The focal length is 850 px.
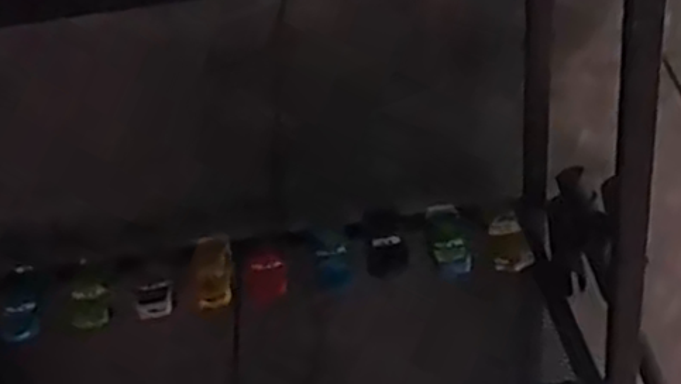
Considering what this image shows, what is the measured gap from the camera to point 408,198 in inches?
31.75

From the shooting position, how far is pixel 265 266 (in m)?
0.736

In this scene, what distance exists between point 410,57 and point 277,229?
222 mm

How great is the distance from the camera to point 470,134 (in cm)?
80.3

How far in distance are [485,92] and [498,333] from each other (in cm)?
29.4

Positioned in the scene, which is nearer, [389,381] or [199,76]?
[199,76]

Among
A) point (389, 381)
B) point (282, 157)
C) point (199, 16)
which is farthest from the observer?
point (389, 381)

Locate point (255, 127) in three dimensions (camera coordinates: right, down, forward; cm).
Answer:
(-7.4, -5.6, 74.8)

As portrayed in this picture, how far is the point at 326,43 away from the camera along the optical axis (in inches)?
28.21

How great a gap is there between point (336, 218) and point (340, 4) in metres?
0.210

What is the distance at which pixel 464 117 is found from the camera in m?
0.792

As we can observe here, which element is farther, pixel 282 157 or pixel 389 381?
pixel 389 381

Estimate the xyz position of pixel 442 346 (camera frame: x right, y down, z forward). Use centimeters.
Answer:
(11.8, 17.9, 97.5)

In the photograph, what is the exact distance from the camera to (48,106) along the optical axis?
77.5 cm

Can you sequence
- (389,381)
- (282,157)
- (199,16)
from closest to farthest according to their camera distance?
(199,16), (282,157), (389,381)

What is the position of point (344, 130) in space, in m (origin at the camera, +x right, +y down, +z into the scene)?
(0.004, -0.054, 0.748)

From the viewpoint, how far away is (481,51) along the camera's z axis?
0.761 meters

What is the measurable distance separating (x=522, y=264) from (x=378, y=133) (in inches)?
6.72

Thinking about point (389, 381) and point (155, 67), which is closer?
point (155, 67)

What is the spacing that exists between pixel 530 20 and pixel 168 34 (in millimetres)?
295

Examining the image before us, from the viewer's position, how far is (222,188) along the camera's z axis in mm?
778

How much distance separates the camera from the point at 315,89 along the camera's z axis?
73.3cm

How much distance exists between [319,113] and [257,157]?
2.93 inches
